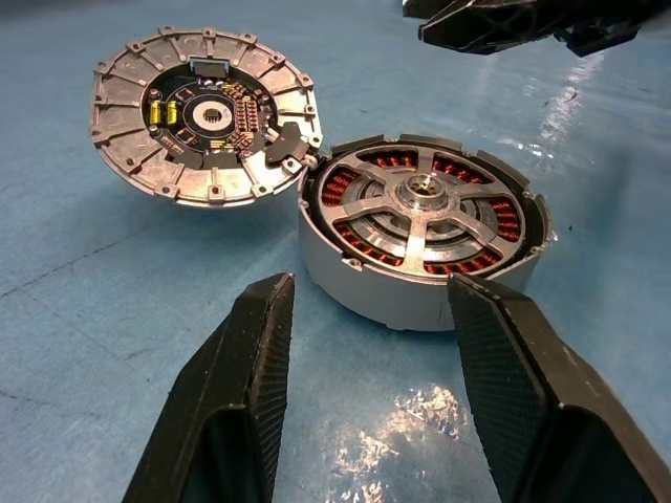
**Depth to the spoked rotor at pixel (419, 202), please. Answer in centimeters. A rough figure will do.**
16

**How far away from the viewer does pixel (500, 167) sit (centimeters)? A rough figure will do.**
18

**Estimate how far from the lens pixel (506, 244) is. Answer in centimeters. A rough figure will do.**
15

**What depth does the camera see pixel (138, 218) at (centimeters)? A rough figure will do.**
19

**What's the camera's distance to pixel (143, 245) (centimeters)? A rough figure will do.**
18

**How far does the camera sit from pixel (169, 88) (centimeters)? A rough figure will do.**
18

